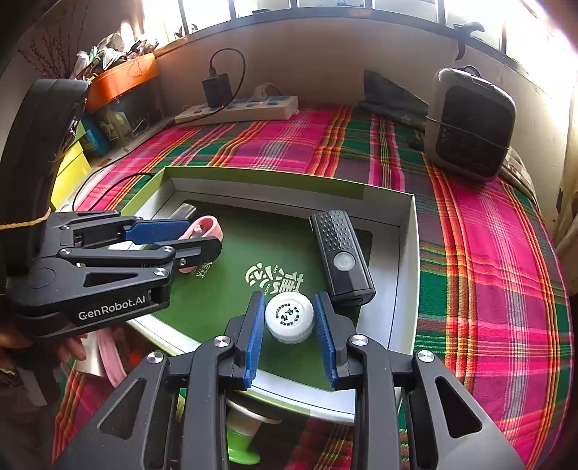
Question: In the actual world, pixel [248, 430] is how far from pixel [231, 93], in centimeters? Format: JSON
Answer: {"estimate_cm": 49.2}

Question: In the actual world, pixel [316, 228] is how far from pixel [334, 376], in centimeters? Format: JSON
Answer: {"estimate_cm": 9.6}

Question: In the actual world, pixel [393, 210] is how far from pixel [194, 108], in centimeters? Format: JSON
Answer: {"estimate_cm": 46.1}

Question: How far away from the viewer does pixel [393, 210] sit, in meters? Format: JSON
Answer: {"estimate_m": 0.154}

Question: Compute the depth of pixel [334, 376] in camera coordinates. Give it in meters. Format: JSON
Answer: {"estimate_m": 0.065}

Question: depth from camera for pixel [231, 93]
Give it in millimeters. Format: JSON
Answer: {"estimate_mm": 363}

